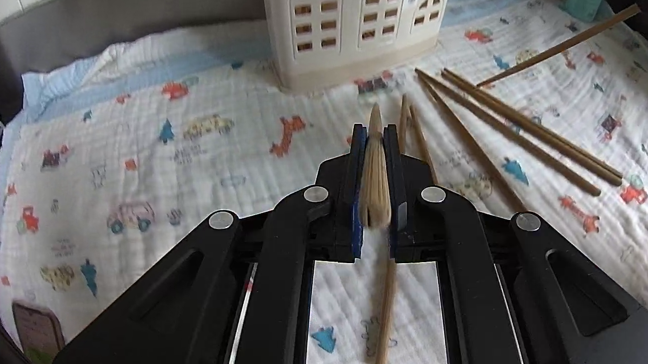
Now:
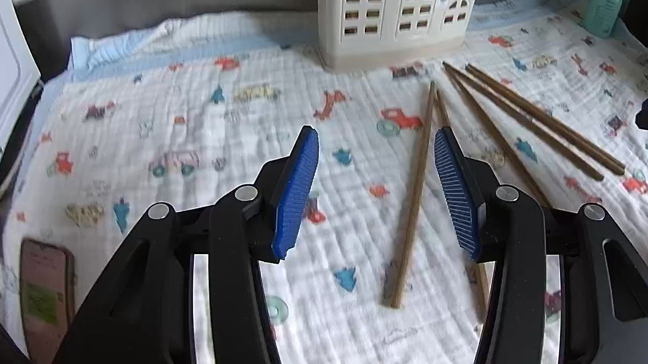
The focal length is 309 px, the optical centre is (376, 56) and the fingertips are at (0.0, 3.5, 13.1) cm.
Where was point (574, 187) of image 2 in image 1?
[570, 208]
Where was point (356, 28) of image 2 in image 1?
[311, 43]
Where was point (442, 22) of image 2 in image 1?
[412, 25]
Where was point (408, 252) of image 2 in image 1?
[389, 306]
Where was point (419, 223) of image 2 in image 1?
[399, 273]
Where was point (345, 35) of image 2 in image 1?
[298, 51]
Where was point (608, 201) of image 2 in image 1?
[605, 218]
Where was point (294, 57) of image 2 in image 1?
[246, 78]
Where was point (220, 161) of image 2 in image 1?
[175, 213]
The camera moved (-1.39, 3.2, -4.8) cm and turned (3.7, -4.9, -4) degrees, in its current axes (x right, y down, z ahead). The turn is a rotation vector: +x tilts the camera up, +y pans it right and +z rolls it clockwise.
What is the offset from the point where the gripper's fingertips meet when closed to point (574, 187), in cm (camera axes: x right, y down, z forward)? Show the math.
In image 1: (570, 208)
Lens distortion: too large to triangulate
Depth: about 23.0 cm
Right of the camera: about 19.0 cm
Down from the camera: about 12.6 cm
From the fingertips = (right, down, depth) - fingertips = (19.0, 12.6, 23.0) - (0.0, 3.5, 13.1) = (19.0, 9.1, 9.9) cm
Between the fingers? no
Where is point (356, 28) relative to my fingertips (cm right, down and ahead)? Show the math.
In image 1: (311, 43)
Lens distortion: small
Without the rotation = (311, 43) rotated by (-3.7, 4.9, 4) degrees = (339, 59)
Parallax in y = 59 - 28 = 31 px
Pixels from centre = 59 - 56 = 3 px
Depth = (focal length * move down - pixels from centre * move ahead) / parallax = (309 * 3.2 - 3 * (-4.8)) / 31 = (988.8 - (-14.4)) / 31 = 1003.2 / 31 = 32.4 cm
Right of the camera = (x - centre x) * depth / focal length = (356 - 376) * 32.4 / 309 = -2.1 cm
Down from the camera = (y - centre y) * depth / focal length = (28 - 56) * 32.4 / 309 = -2.9 cm
From the fingertips = (right, down, depth) - fingertips = (-2.1, -2.9, 32.4) - (0.0, 3.5, 13.1) = (-2.1, -6.4, 19.3) cm
Between the fingers? no
